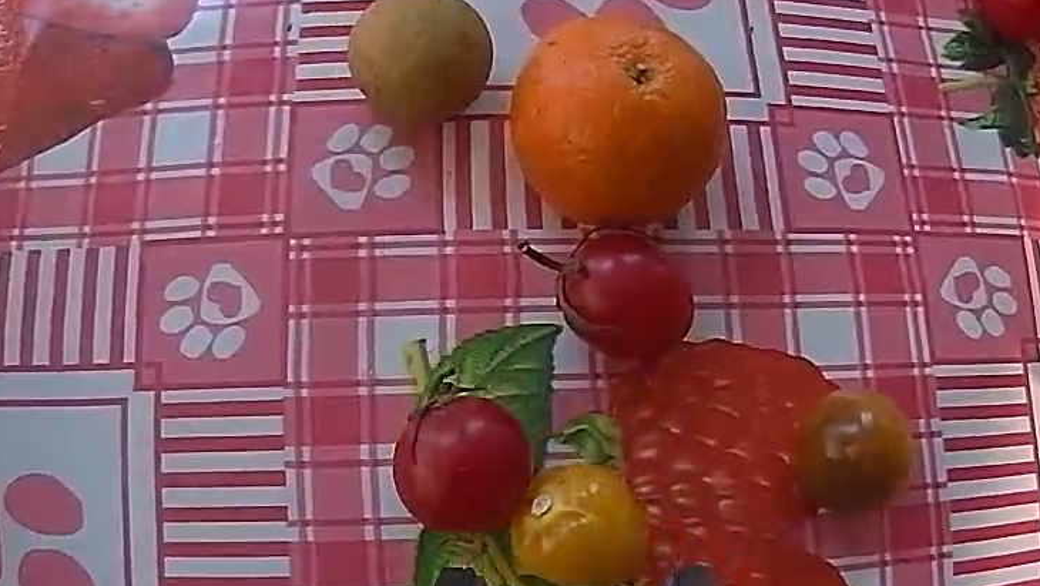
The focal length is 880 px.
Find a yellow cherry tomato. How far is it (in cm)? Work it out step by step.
Pixel: (577, 535)
Edge pixels: (510, 526), (644, 526)
Span in the image = 644 − 510 = 134 px
Physical span ≈ 2.3 cm
Depth = focal length × physical span / span in the image = 880 × 2.3 / 134 = 15.1 cm
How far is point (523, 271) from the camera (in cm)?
16.5
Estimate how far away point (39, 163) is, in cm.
15.5
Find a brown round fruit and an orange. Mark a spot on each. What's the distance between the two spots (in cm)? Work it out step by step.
Brown round fruit: pixel (419, 59), depth ≈ 14.9 cm
Orange: pixel (617, 110), depth ≈ 14.0 cm
Offset in the image plane ≈ 3.7 cm
Depth offset = 14.9 − 14.0 = 0.9 cm
Distance = √(offset in the image plane² + depth offset²) = √(3.7² + 0.9²) = 3.8 cm
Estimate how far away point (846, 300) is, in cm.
17.3
